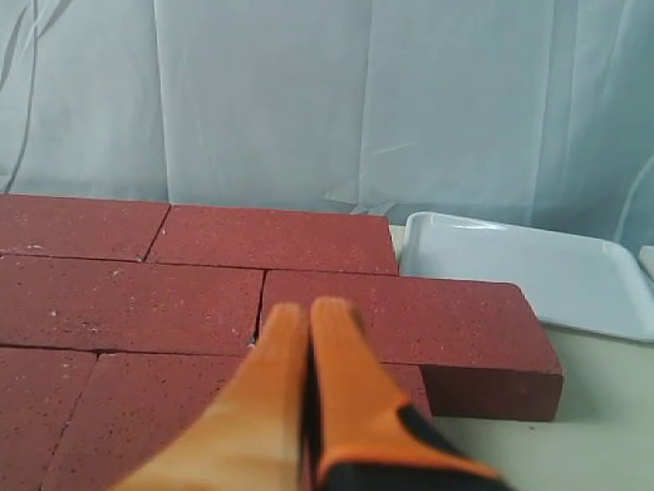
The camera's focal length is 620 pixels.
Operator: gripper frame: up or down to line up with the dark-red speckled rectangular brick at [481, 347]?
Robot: down
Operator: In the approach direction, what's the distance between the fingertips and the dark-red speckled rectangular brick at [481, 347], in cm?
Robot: 31.2 cm
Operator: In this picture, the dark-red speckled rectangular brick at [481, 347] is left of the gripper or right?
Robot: right
